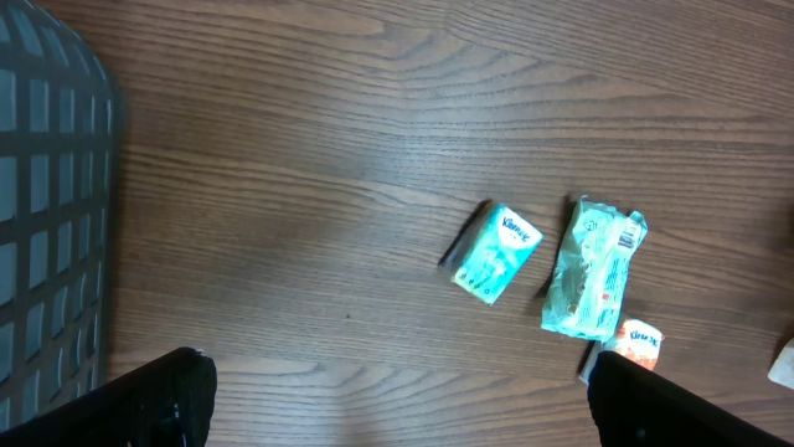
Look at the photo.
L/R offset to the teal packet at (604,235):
right: 17.6cm
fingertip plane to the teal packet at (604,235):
23.3cm
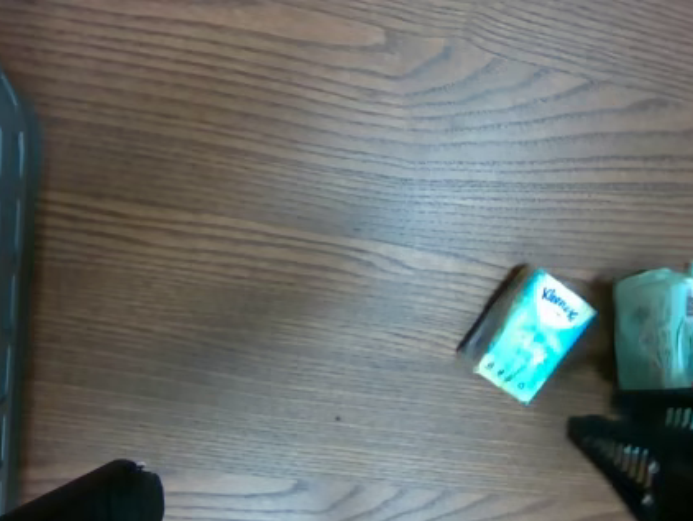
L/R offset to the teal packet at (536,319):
right: 8.0cm
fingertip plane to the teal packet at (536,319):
21.4cm
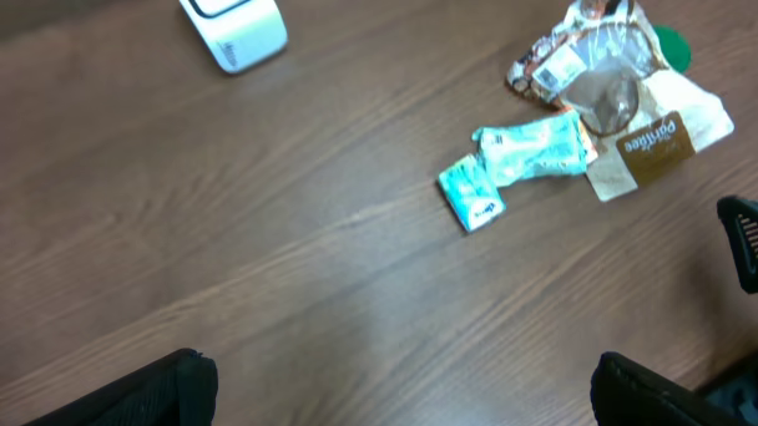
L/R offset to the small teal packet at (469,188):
right: 7.8cm
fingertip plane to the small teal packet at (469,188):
36.4cm
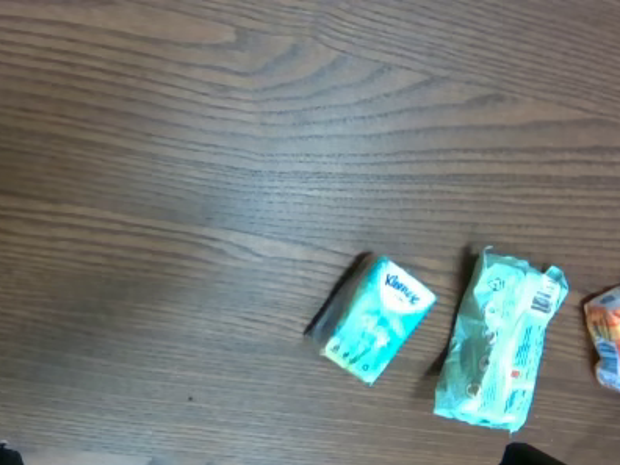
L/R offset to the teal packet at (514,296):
right: 17.6cm
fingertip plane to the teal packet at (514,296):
23.3cm
